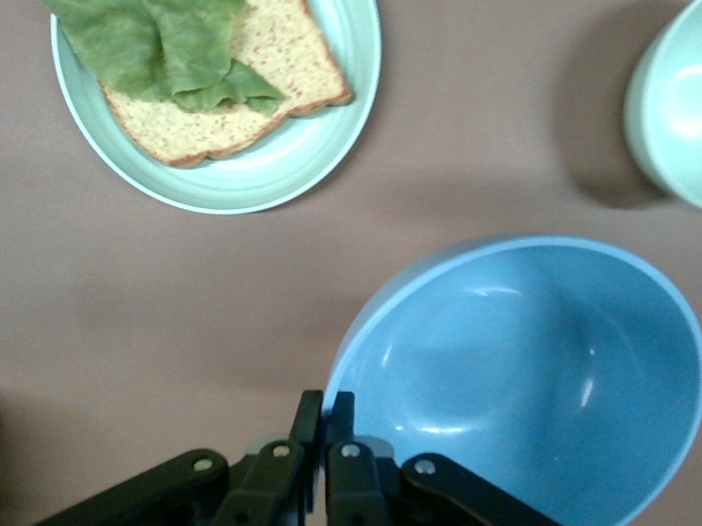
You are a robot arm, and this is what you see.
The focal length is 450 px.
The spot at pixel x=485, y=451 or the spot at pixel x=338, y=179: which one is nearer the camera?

The spot at pixel x=485, y=451 is closer to the camera.

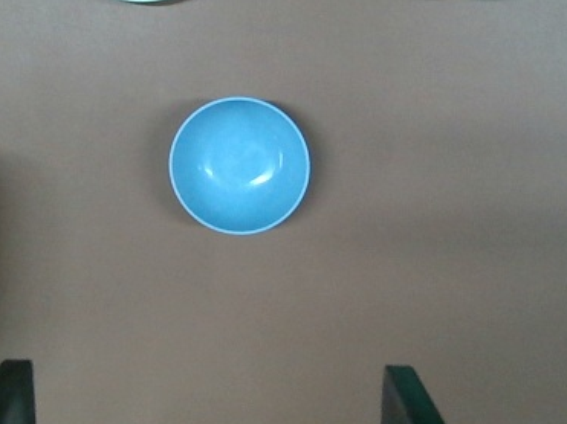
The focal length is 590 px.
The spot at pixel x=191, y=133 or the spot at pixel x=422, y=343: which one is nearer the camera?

The spot at pixel x=191, y=133 is closer to the camera.

